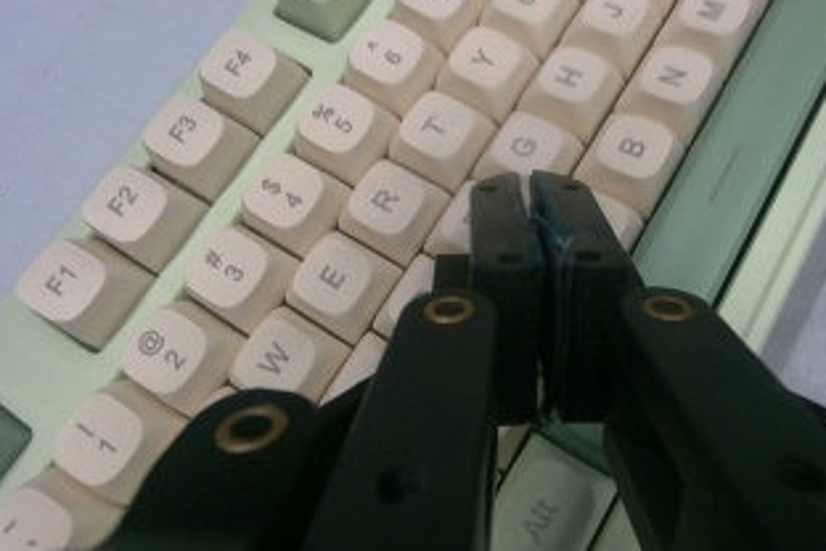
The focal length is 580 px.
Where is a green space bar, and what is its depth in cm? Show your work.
Pixel: (710, 205)
Endpoints: (727, 91), (800, 128)
Size in pixels = √((800 - 727)² + (128 - 91)²) = 82 px
Physical size ≈ 1.6 cm
Depth = focal length × physical size / size in pixels = 580 × 1.6 / 82 = 11.3 cm
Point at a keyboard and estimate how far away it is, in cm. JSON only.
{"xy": [660, 67], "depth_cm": 12.0}
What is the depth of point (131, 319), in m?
0.12
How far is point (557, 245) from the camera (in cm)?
8.6
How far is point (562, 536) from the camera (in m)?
0.09
